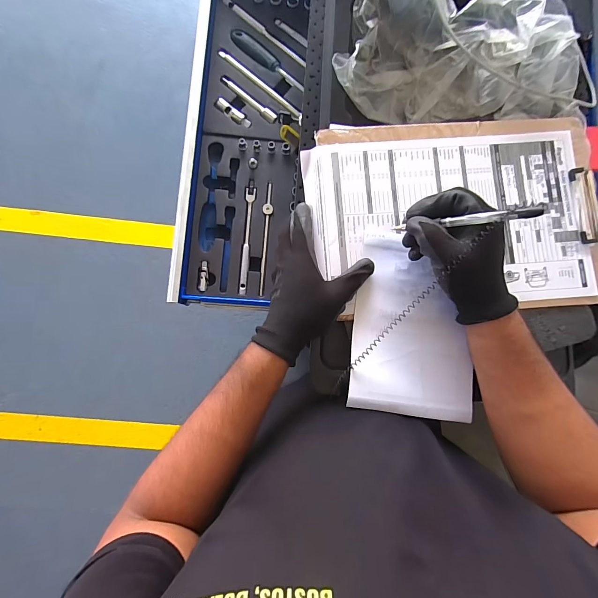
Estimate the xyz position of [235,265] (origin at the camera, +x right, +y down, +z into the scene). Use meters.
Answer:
(-0.108, -0.057, 0.539)

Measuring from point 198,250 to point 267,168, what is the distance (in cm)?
19.0

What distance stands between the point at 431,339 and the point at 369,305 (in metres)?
0.082

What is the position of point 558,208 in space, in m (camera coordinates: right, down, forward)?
(0.322, -0.112, 0.391)

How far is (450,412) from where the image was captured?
0.357 m

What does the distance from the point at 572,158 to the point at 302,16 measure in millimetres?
529

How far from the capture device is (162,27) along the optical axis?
159.0 cm

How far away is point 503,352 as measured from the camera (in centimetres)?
31.3

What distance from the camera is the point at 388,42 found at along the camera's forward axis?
46.7 centimetres

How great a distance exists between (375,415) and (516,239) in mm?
274

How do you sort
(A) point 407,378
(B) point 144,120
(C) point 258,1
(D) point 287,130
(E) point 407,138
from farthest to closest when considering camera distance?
(B) point 144,120
(C) point 258,1
(D) point 287,130
(E) point 407,138
(A) point 407,378

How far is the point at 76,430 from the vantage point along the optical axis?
4.564 feet

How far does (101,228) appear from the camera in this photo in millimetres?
1498

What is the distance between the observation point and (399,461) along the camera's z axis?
269 millimetres

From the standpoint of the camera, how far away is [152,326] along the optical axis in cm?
154.1

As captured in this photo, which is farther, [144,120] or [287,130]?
[144,120]

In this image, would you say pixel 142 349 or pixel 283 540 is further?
pixel 142 349

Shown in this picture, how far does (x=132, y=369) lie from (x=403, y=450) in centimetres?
156.8

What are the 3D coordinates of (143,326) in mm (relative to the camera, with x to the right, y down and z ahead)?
(-758, 136, 1536)

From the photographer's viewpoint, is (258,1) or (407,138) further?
(258,1)

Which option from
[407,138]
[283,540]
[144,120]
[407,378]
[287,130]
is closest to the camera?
[283,540]

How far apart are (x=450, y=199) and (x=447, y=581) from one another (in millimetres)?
297

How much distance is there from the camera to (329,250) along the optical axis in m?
0.380
